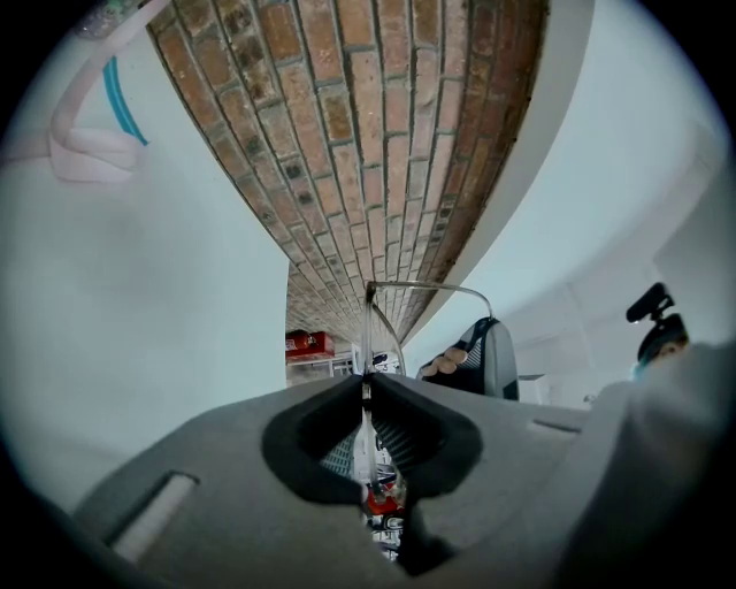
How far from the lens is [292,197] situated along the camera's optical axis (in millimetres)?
386

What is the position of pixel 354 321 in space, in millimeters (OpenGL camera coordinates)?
(-111, -247, -1484)

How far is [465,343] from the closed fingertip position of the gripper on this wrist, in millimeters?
118

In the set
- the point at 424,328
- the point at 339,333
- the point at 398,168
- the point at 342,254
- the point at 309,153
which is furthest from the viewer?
the point at 339,333

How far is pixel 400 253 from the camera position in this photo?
0.70 metres

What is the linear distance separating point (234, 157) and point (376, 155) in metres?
0.31

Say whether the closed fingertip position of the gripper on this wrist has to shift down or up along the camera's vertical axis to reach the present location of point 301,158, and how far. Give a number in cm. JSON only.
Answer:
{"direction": "up", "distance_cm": 34.4}

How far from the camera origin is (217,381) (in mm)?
225

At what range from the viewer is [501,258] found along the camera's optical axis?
54.2 centimetres

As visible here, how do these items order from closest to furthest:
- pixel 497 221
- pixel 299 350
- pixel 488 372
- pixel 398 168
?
1. pixel 488 372
2. pixel 398 168
3. pixel 497 221
4. pixel 299 350

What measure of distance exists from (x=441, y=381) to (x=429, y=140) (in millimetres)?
467

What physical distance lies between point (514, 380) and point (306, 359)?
6.316ft

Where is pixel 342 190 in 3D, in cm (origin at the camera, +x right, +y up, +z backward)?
(-6.4, 26.1, -40.1)

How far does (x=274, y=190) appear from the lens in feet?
1.17

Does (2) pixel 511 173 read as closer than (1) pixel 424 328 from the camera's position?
Yes

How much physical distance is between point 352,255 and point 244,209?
39.6 cm

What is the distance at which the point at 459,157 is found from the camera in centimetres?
34.4

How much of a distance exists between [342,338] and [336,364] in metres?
0.47

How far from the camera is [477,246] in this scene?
552 millimetres

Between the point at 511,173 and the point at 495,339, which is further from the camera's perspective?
the point at 511,173

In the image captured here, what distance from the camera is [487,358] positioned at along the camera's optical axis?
13.8 cm

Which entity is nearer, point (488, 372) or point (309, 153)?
point (488, 372)

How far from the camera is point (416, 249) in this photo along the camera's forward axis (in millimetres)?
691

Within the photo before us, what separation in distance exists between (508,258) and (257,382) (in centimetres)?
87.6

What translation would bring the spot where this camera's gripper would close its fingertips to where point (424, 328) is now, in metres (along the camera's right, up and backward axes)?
(0.488, -0.254, -1.334)

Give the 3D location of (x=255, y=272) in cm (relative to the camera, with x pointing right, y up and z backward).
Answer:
(-28.1, 5.3, -39.3)

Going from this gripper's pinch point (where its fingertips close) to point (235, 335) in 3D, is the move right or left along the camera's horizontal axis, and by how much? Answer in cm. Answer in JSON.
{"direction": "left", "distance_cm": 27.3}
